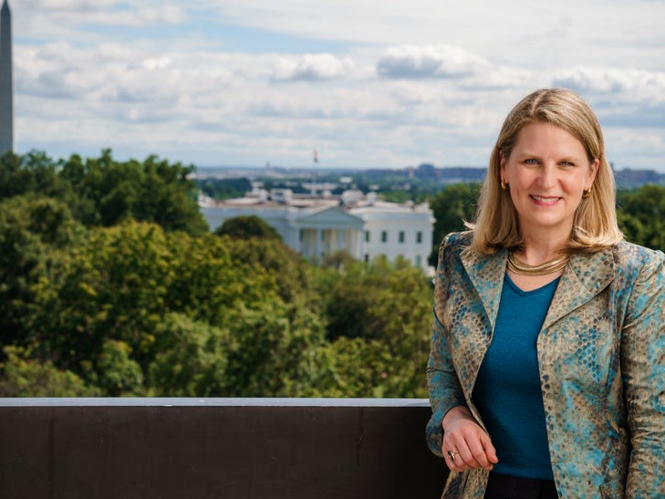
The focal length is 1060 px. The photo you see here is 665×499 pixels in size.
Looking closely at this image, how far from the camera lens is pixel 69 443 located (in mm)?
2497

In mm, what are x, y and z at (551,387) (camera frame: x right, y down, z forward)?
(446, 281, 2157)

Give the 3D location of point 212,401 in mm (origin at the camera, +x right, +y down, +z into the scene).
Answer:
(-288, 365, 2528)

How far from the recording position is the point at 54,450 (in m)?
2.49

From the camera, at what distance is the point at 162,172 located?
224 ft

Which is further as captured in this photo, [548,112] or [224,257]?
[224,257]

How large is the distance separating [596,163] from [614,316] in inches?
14.0

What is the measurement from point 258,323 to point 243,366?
109 cm

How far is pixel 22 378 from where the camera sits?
28.5 m

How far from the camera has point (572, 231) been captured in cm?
232

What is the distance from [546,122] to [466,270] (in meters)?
0.37

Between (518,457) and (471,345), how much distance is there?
0.26m

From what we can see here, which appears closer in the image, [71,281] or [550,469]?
[550,469]

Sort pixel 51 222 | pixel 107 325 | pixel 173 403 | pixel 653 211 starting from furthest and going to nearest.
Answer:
pixel 653 211 > pixel 51 222 > pixel 107 325 > pixel 173 403

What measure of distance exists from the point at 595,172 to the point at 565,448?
601 millimetres

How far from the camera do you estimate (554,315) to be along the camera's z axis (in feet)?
7.17

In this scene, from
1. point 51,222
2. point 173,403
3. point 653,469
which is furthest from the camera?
point 51,222

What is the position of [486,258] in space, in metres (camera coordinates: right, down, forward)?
(0.34, 0.02, 2.35)

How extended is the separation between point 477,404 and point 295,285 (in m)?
45.3

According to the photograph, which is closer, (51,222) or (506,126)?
(506,126)

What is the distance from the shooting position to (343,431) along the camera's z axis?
2560 millimetres

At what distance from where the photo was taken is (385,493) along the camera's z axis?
258 centimetres

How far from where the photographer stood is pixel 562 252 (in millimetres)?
2307
